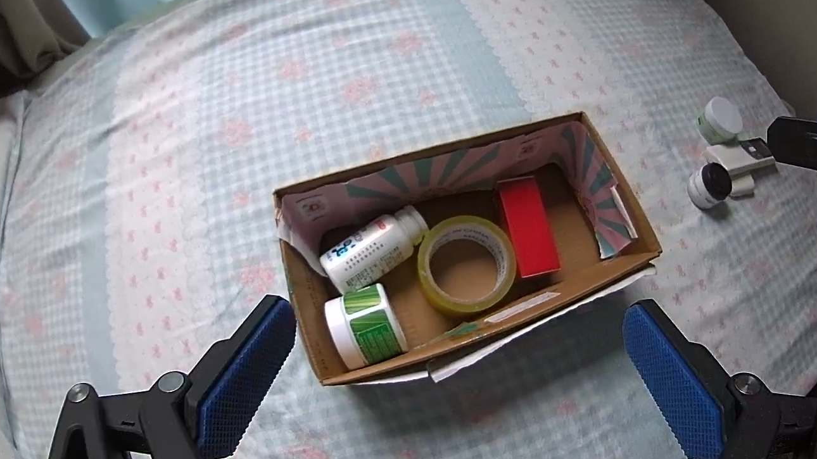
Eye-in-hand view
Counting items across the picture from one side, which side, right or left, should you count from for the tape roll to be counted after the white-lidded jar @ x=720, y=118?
right
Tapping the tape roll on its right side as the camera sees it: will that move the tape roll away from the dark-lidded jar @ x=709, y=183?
yes
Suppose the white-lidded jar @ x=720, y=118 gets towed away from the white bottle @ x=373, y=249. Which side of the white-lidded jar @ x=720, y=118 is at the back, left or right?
left
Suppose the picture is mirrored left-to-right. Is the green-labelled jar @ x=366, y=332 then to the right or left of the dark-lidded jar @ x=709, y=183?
right
